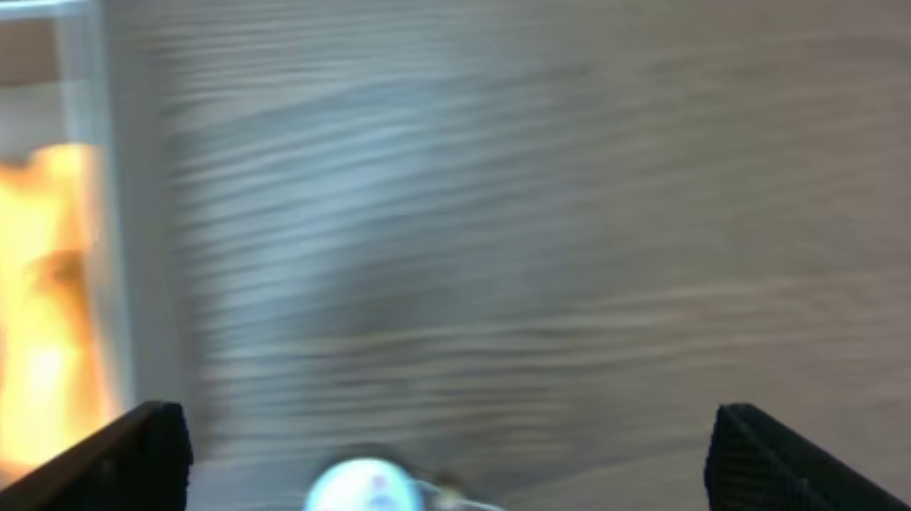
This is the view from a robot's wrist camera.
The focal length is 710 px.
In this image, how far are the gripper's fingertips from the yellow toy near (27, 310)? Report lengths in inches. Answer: ~8.8 inches.
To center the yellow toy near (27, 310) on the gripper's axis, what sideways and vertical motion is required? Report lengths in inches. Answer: Left 5.9 inches; down 3.1 inches.
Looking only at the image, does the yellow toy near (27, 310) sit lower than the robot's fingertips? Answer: No.
